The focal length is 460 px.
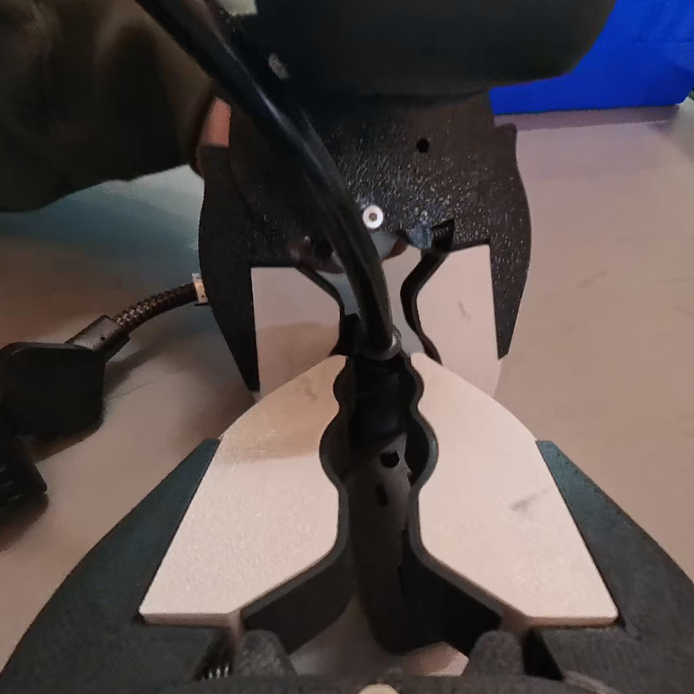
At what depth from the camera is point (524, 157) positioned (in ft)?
1.166

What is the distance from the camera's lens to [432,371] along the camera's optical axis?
0.116 meters

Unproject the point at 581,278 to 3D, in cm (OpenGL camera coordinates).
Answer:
(14.3, 3.9, -27.4)

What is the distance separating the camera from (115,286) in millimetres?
254

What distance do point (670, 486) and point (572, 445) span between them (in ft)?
0.147

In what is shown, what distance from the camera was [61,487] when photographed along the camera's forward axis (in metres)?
0.184

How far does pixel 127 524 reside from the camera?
3.02 inches

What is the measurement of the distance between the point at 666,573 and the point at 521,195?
0.113 meters

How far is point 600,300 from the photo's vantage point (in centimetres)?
26.4

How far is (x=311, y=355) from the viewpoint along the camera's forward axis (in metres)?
0.152

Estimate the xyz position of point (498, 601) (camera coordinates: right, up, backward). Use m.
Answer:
(0.022, -0.036, -0.061)

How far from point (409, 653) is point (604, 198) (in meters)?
0.319

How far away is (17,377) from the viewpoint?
0.176 m

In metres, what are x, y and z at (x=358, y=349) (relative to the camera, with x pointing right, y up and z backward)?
(0.004, -0.002, -0.130)

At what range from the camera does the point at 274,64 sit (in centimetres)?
8.0

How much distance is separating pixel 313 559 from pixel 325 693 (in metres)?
0.021

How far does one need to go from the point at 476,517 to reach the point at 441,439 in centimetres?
2.1
